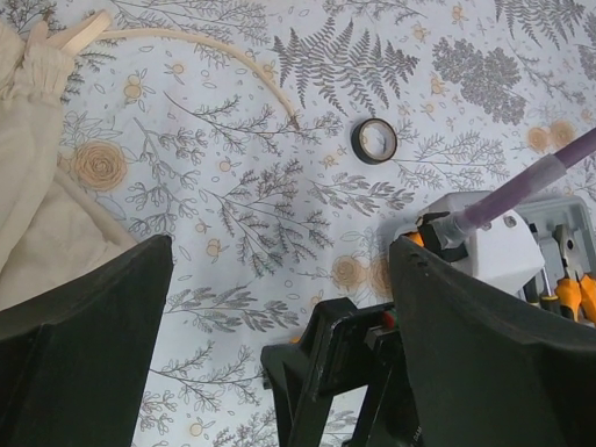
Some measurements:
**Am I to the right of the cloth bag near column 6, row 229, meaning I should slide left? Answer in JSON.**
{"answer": true}

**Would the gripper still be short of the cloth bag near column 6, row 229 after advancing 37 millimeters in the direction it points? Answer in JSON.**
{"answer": true}

